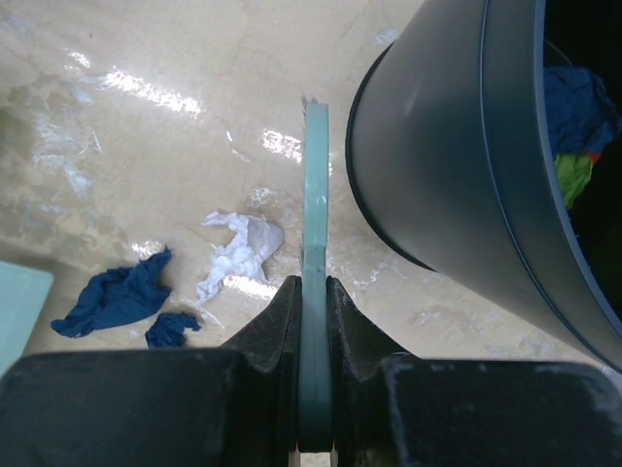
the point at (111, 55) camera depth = 32.1 centimetres
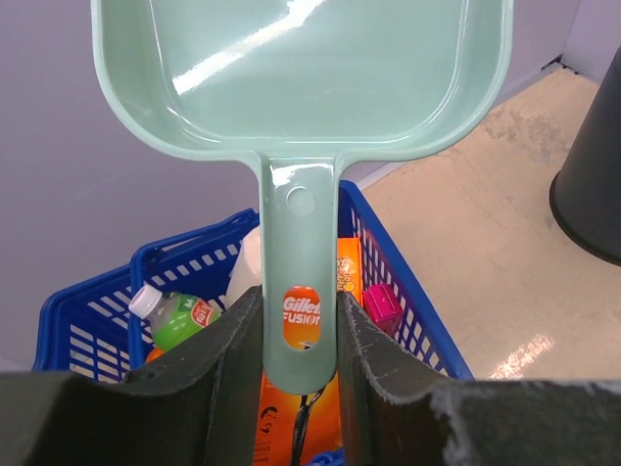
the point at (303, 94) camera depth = 15.0 centimetres
